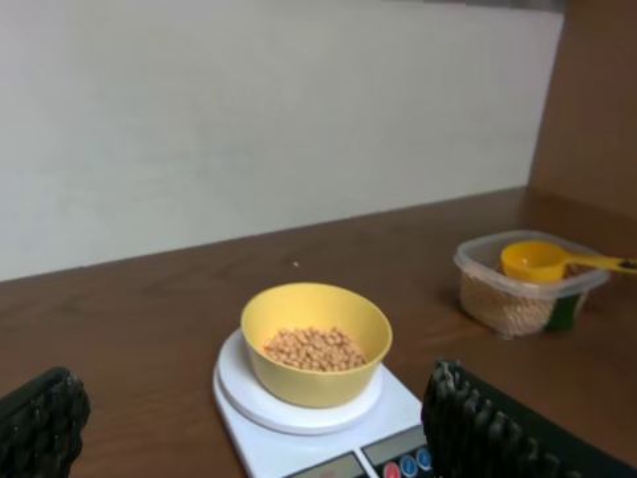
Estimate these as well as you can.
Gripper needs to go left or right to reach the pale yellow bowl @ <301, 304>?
right
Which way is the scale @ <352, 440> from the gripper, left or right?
right
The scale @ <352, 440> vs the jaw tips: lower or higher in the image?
lower
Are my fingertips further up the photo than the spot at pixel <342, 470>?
yes
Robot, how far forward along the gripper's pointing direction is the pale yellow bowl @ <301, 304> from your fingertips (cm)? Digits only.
26.1
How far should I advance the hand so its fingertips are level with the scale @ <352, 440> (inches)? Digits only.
5.8
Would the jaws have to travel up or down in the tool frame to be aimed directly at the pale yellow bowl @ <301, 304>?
down
